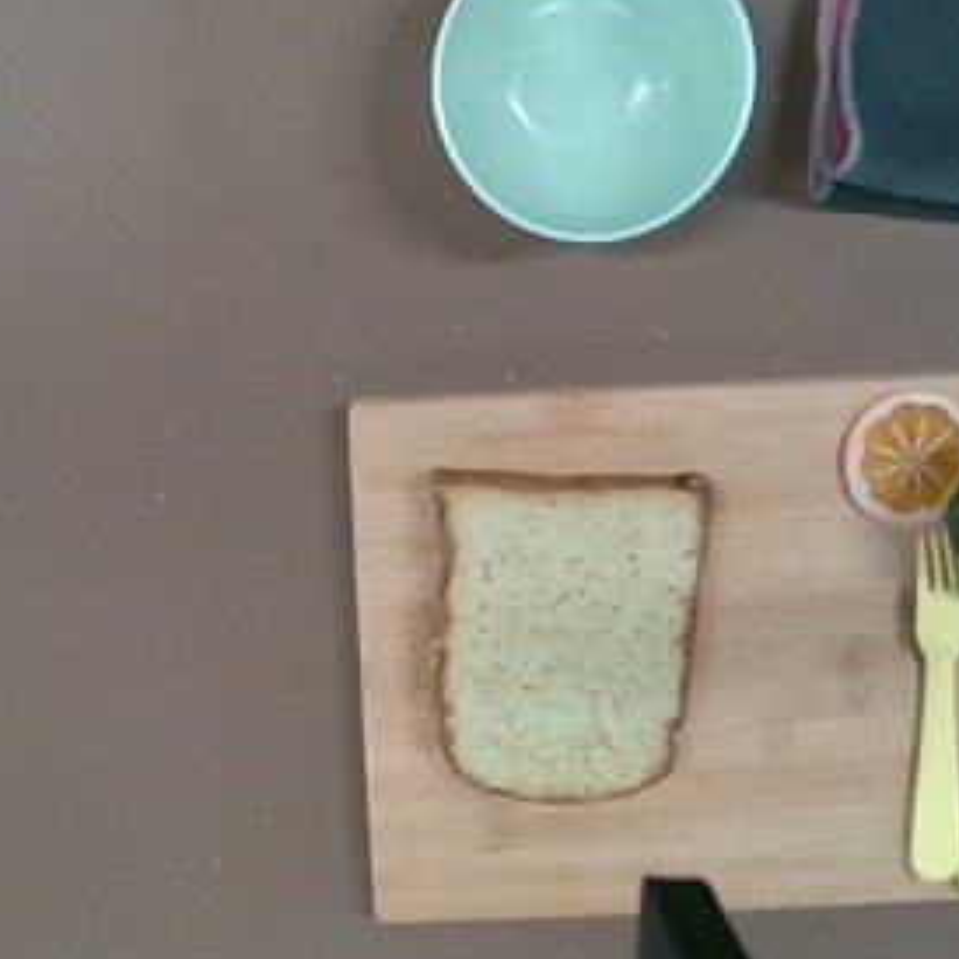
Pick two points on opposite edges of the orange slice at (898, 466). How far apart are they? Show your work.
Real size: about 5.7 cm
Opposite edges: (869, 516), (940, 395)
Size in the image = sqrt((940 - 869)^2 + (516 - 395)^2) = 140 px
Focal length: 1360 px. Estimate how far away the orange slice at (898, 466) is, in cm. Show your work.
Depth = focal length * real size / size in the image = 1360 * 5.7 / 140 = 55.4 cm
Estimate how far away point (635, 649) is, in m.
0.570
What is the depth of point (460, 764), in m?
0.585
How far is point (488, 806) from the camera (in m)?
0.600
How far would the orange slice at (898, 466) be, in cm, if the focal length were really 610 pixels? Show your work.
Depth = focal length * real size / size in the image = 610 * 5.7 / 140 = 24.8 cm
